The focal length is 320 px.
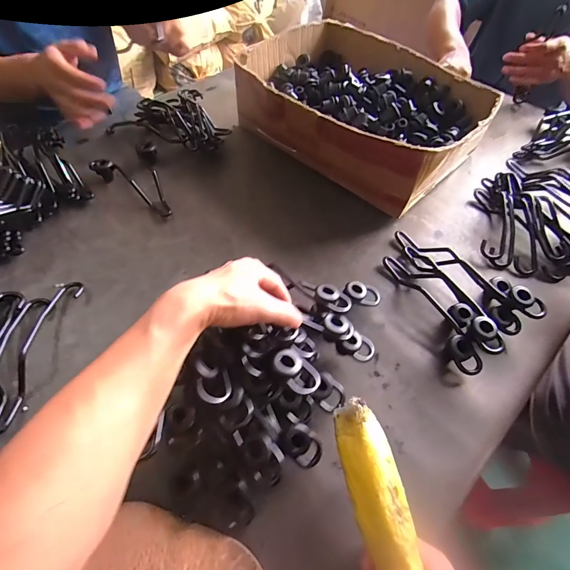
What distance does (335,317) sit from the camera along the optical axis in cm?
38.3

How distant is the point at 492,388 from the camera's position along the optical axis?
418 mm

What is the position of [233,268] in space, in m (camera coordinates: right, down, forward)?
(-0.052, -0.016, 0.324)

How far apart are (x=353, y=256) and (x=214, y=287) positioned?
11.50 inches

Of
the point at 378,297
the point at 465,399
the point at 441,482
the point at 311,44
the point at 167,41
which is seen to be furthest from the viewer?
the point at 311,44

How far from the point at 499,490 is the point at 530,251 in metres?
0.826

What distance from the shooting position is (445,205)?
0.604 m

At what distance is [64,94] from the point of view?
0.538 meters

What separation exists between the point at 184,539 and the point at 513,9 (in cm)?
140.0

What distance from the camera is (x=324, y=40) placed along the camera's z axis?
28.33 inches

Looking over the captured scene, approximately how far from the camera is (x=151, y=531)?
12.47 inches

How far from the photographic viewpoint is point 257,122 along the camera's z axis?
2.092 feet

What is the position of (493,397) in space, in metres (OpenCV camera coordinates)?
(0.267, 0.144, 0.415)

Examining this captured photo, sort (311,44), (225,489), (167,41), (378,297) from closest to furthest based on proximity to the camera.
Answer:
(225,489), (378,297), (167,41), (311,44)

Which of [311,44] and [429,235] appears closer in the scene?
[429,235]

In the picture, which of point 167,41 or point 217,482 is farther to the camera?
point 167,41

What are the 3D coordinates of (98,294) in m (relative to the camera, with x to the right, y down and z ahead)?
(-0.273, 0.014, 0.472)

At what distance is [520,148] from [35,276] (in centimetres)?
91.1

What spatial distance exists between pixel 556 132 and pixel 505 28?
0.574 meters

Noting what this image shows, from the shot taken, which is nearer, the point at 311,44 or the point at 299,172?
the point at 299,172

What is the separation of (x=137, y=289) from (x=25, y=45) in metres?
0.622

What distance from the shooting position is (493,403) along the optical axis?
1.350 ft

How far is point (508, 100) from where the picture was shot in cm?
77.4
